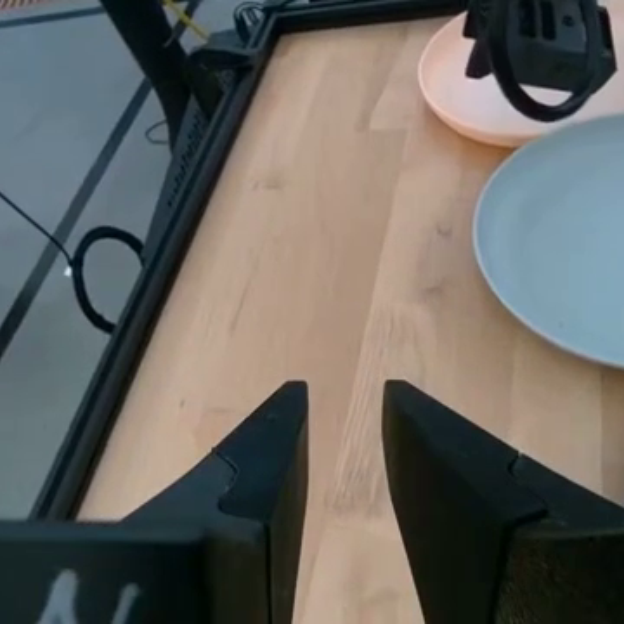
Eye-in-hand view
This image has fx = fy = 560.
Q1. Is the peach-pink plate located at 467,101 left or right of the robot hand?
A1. From what I can see, right.

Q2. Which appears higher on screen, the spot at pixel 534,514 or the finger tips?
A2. The finger tips are higher in the shot.

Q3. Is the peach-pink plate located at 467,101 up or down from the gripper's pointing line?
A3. You'd move up.

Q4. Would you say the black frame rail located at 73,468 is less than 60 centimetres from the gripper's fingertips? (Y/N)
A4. Y

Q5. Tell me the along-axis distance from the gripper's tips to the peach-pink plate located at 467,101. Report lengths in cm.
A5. 39.9 centimetres.

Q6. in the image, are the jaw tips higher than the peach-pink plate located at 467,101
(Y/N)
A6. N.

